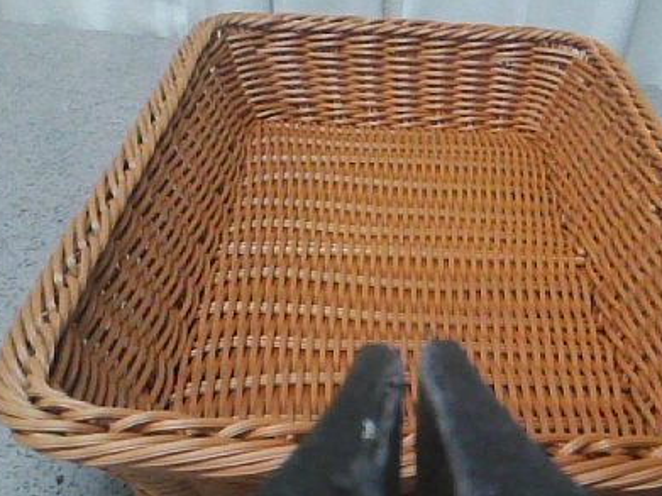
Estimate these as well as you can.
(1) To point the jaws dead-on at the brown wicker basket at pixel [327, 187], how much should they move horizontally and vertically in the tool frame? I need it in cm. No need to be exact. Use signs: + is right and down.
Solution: (-4, 7)
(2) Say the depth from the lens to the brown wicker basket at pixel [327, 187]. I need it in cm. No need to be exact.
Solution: 43
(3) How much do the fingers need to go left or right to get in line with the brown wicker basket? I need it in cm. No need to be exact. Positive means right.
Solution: -4
